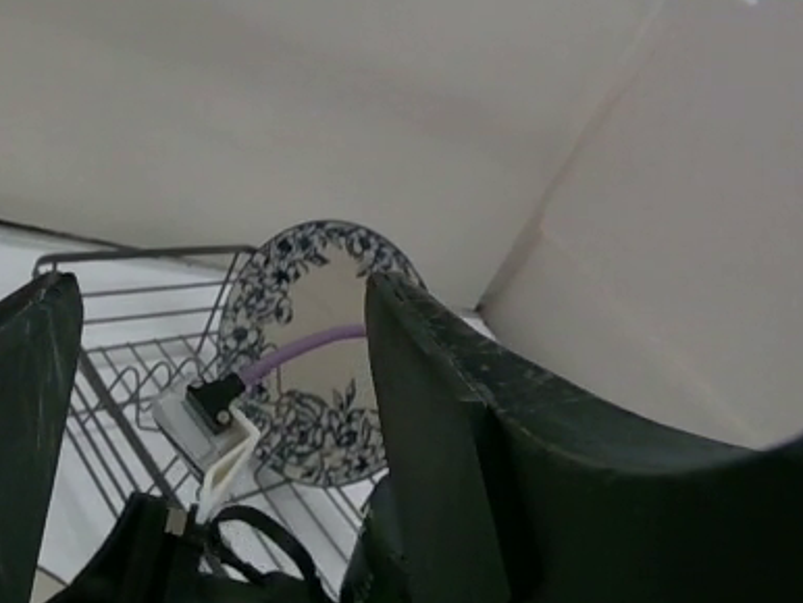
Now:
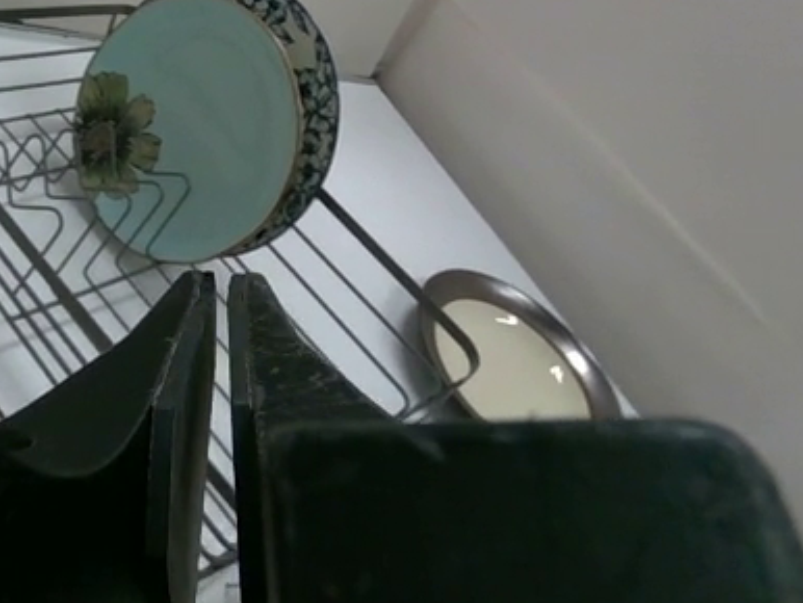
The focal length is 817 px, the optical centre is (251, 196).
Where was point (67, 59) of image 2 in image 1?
[194, 292]
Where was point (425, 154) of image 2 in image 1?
hidden
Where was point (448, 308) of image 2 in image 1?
hidden
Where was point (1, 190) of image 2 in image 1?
[129, 409]
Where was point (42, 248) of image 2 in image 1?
[163, 466]
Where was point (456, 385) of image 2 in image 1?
out of view
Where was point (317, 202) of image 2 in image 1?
hidden
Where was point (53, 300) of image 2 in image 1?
hidden
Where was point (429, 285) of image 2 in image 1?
hidden
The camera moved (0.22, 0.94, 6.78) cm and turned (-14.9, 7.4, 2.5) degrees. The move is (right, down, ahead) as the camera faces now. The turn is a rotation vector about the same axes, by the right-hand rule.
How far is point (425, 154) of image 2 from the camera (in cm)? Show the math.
Same point in image 1: hidden, so can't triangulate
Depth ~ 101.1 cm
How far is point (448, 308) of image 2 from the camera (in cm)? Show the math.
Same point in image 1: hidden, so can't triangulate
Depth ~ 76.1 cm
